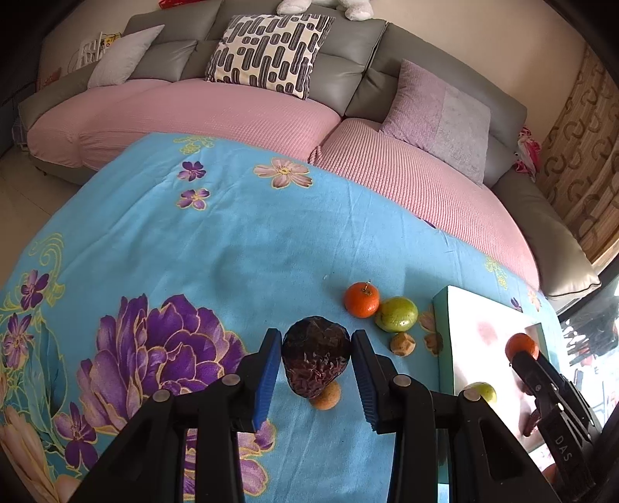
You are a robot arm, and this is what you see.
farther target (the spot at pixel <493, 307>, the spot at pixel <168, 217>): the spot at pixel <493, 307>
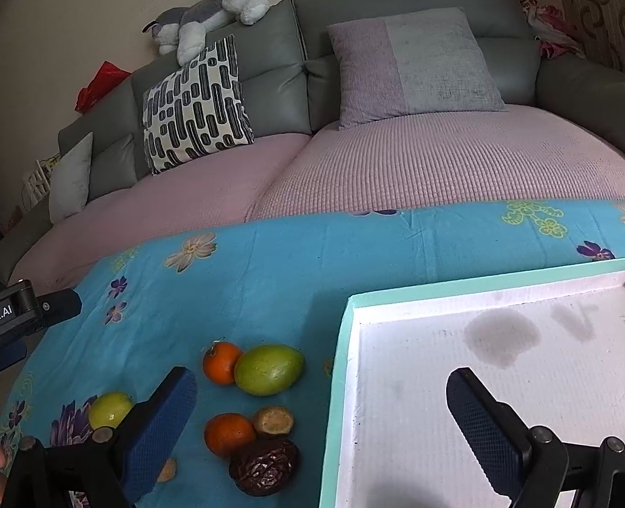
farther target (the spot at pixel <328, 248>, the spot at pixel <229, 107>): the spot at pixel <229, 107>
